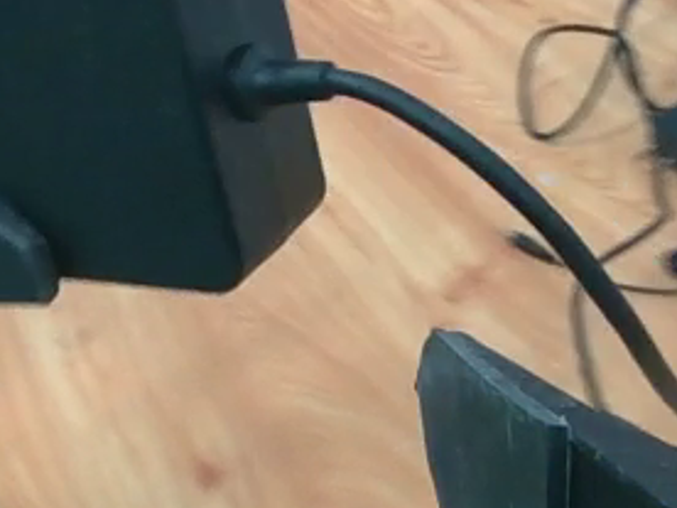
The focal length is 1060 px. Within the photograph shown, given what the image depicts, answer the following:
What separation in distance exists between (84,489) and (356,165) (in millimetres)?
253

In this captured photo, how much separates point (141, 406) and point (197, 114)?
1.439 feet

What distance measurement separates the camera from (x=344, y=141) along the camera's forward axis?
669 mm

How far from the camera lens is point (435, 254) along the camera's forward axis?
595mm

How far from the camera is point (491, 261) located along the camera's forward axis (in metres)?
0.58

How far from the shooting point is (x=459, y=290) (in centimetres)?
57.6

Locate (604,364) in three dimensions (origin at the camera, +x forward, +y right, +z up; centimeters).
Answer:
(52.8, 12.2, -5.1)

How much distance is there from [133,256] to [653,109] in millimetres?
503

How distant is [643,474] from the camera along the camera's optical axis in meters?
0.10

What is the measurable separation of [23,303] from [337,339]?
0.39 meters

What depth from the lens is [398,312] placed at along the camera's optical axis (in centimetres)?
57.6

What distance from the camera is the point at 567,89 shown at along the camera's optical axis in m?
0.65

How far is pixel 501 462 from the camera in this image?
12.2 cm

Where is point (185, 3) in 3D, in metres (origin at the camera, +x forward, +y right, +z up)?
(0.149, -0.022, 0.036)

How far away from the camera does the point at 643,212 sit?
0.58m

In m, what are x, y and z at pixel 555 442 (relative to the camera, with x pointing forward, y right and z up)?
(0.108, 0.020, -0.018)
